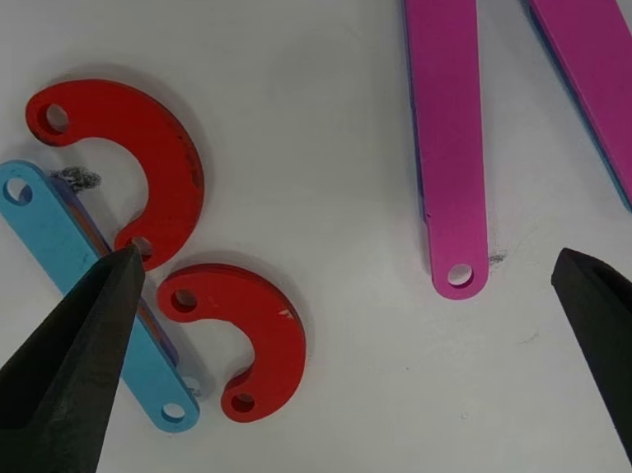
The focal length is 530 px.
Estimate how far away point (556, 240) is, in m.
0.196
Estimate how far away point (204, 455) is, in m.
0.238
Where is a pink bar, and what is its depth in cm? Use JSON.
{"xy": [444, 191], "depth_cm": 17.8}
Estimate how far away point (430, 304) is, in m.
0.207
